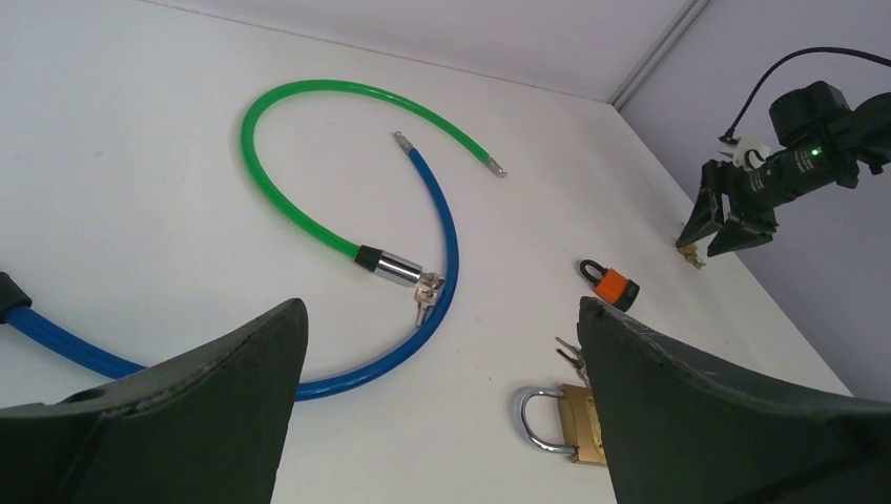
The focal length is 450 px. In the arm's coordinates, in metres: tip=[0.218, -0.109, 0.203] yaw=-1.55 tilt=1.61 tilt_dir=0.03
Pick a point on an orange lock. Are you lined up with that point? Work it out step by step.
Orange lock: pixel (617, 289)
Where the gripper would land if it went straight down: (314, 474)
Offset right in the image ≈ 0.302 m
Offset up in the image ≈ 0.228 m
Image right, in the arm's axes = (cos(yaw), sin(yaw)) = (cos(-1.55), sin(-1.55)) = (0.021, -1.000)
Image up, in the arm's axes = (-sin(yaw), cos(yaw)) = (1.000, 0.021)
Move = offset right * image right + offset up * image up = 0.302 * (0.021, -1.000) + 0.228 * (1.000, 0.021) = (0.234, -0.297) m
Target = tip + move = (0.218, -0.109) + (0.234, -0.297) = (0.452, -0.406) m
Distance to move = sqrt(0.234^2 + (-0.297)^2) = 0.378 m
Lined up (within 0.02 m)? 0.378 >= 0.02, so no
